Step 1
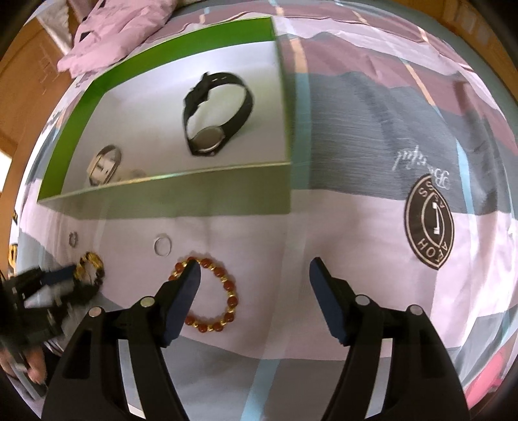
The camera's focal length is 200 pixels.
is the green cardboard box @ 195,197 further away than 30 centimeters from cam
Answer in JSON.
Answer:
{"value": false}
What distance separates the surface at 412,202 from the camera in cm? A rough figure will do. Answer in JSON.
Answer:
{"value_cm": 13}
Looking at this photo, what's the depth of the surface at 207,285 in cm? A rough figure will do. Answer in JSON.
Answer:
{"value_cm": 14}
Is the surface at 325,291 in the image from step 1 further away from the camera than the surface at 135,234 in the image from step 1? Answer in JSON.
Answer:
{"value": false}
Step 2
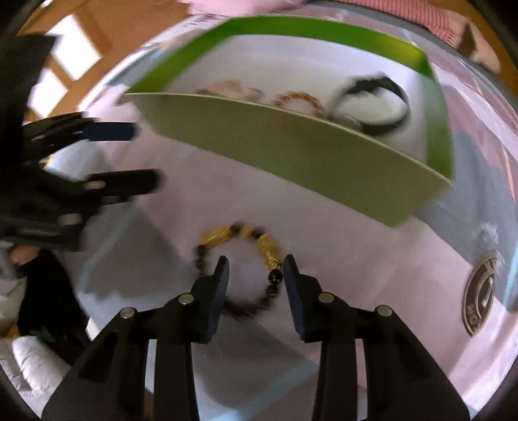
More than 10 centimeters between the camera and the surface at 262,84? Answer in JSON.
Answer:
{"value": true}
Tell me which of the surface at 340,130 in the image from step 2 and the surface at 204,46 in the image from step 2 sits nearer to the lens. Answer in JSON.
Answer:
{"value": "surface at 340,130 in the image from step 2"}
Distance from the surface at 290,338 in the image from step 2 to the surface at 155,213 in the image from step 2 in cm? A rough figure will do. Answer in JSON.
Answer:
{"value_cm": 15}
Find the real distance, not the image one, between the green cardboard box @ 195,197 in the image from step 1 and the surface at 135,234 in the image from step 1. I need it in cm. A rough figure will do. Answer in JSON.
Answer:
{"value_cm": 10}
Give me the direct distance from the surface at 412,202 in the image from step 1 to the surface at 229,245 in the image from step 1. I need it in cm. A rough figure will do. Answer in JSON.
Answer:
{"value_cm": 15}
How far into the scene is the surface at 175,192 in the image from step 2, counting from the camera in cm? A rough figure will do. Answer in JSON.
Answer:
{"value_cm": 17}
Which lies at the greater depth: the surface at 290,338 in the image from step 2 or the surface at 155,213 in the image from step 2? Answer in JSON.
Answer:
{"value": "surface at 155,213 in the image from step 2"}
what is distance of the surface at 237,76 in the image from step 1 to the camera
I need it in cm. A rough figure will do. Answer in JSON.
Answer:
{"value_cm": 12}
